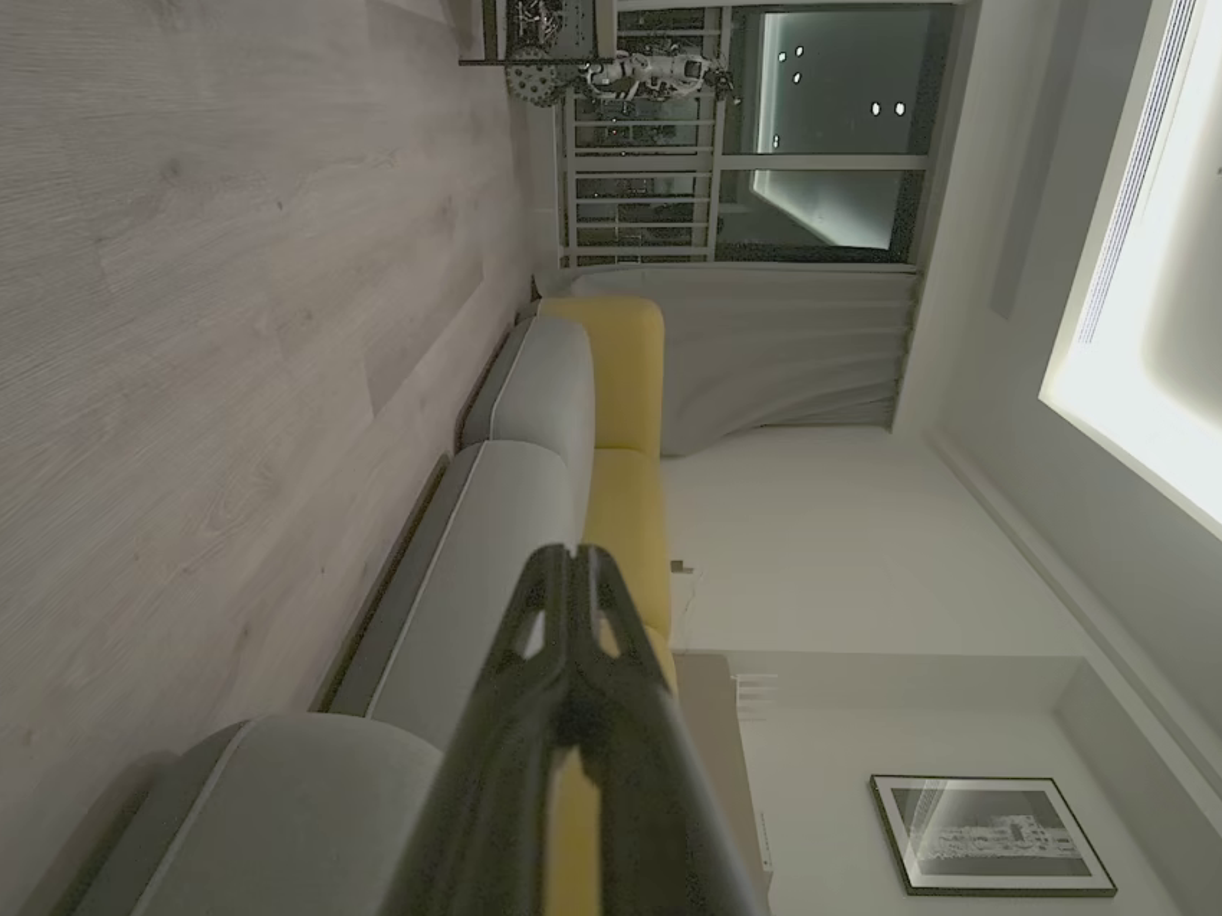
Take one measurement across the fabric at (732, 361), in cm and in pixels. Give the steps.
Physical span ≈ 89.4 cm
Endpoints: (730, 265), (735, 431)
Span in pixels = √((735 - 730)² + (431 - 265)²) = 166 px
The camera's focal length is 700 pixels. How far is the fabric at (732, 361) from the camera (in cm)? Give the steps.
Depth = focal length × physical span / span in pixels = 700 × 89.4 / 166 = 377.0 cm
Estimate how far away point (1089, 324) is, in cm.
311.5
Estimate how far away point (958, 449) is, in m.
3.980
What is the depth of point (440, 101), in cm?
185.7
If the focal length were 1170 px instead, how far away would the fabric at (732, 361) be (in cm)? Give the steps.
Depth = focal length × physical span / span in pixels = 1170 × 89.4 / 166 = 630.1 cm
